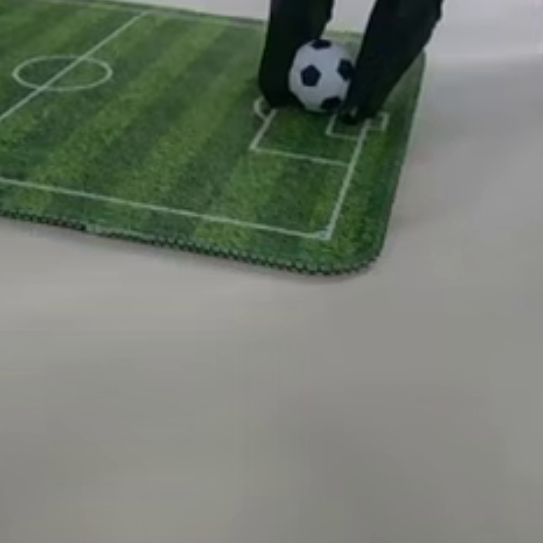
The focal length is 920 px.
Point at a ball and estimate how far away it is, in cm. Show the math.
Pixel: (322, 68)
Edge pixels: (311, 110), (330, 43)
Size in the image = sqrt((330 - 311)**2 + (110 - 43)**2) = 70 px
Physical size ~ 2.1 cm
Depth = focal length * physical size / size in the image = 920 * 2.1 / 70 = 27.6 cm
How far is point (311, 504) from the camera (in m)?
0.146
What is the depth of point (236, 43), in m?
0.343
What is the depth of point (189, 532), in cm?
13.9
